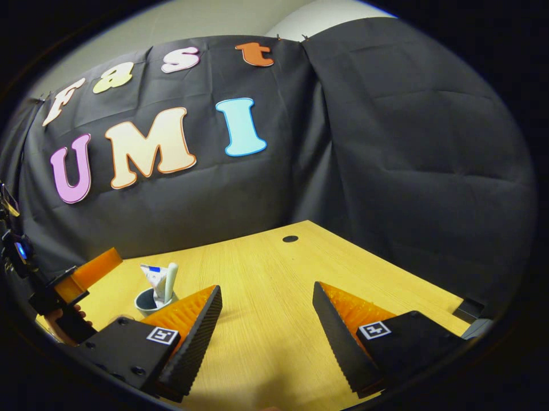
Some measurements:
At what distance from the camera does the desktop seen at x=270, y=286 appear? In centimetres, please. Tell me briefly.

From where the picture was taken, the desktop seen at x=270, y=286 is about 34.8 cm away.

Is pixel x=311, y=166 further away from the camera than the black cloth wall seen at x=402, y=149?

yes

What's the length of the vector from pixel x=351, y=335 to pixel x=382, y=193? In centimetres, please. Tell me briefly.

The 3D distance between pixel x=351, y=335 and pixel x=382, y=193 comes to 67.6 cm.

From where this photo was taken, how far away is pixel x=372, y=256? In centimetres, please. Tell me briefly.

The distance between the lens and pixel x=372, y=256 is 38.0 cm.

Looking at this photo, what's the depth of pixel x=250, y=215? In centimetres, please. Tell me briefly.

The z-distance from the camera to pixel x=250, y=215 is 73.4 cm.

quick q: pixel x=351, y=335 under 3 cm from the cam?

no

